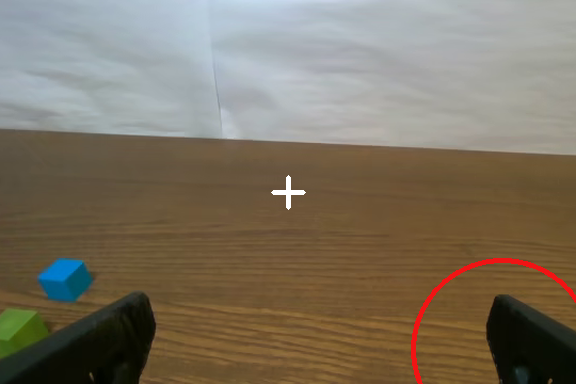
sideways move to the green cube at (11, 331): Left: 23.2 cm.
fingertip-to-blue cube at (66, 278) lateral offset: Left: 22.7 cm.
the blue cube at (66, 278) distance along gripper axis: 15.8 cm.
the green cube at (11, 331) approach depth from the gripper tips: 10.2 cm.
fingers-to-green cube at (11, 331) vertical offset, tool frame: Down: 13.7 cm.
